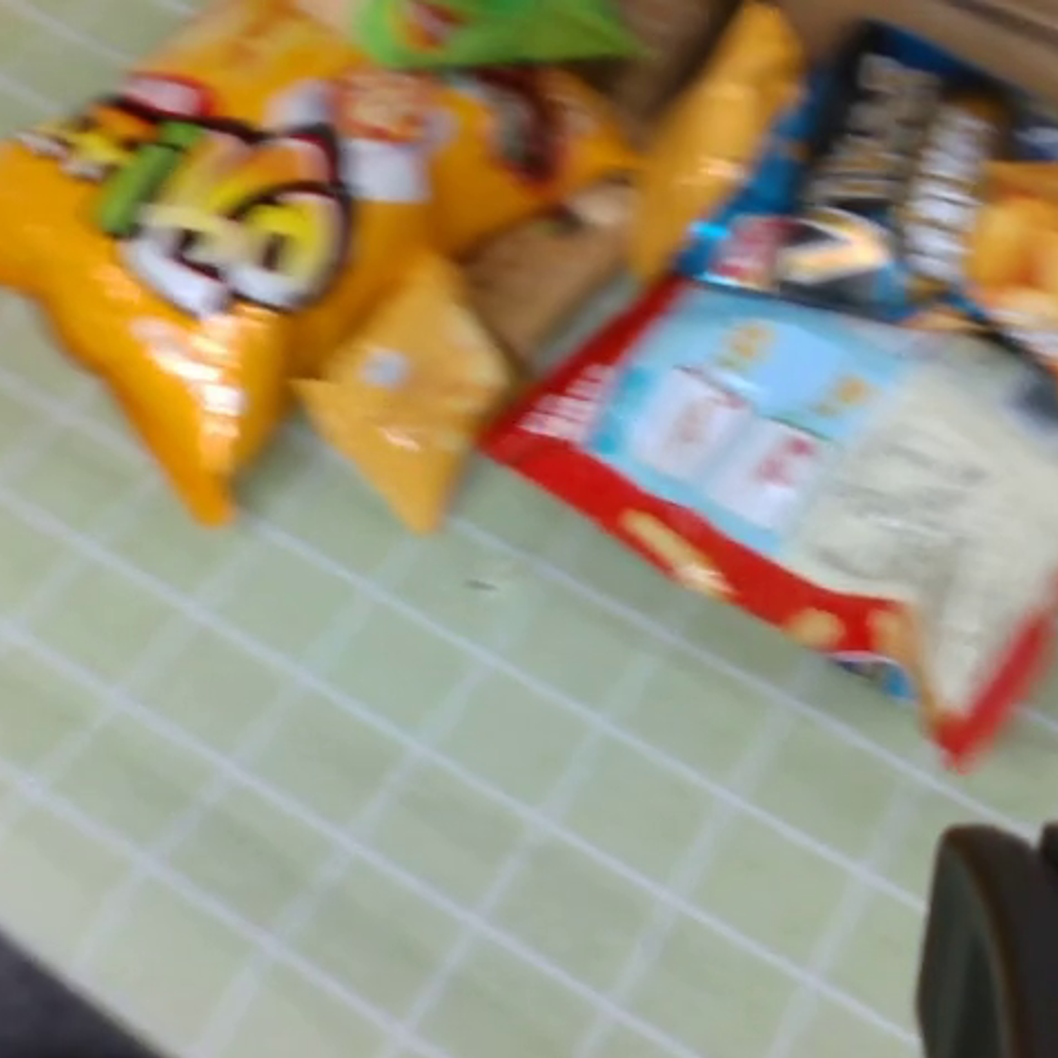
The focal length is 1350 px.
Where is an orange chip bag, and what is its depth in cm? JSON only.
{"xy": [402, 402], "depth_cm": 46.8}
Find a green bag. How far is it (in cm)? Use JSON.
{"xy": [402, 32], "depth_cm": 47.6}
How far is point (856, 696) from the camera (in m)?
0.465
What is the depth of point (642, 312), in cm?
47.8
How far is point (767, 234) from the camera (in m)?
0.466
